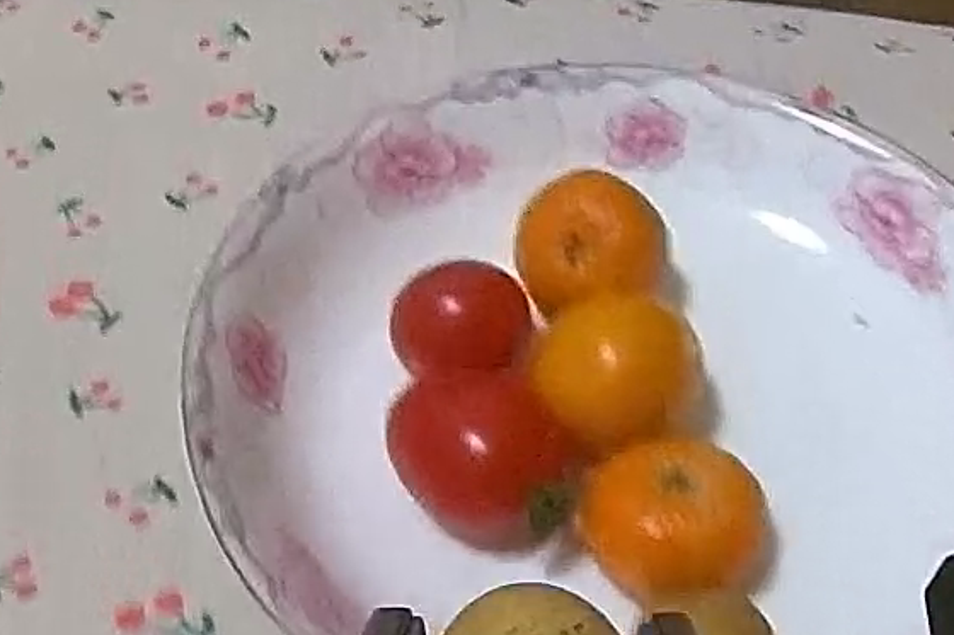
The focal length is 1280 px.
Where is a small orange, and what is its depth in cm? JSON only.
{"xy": [586, 235], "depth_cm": 27.1}
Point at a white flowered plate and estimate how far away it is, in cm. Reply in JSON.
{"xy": [898, 373], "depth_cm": 28.5}
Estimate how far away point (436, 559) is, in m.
0.245
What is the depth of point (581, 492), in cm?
25.4
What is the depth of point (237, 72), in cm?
34.9
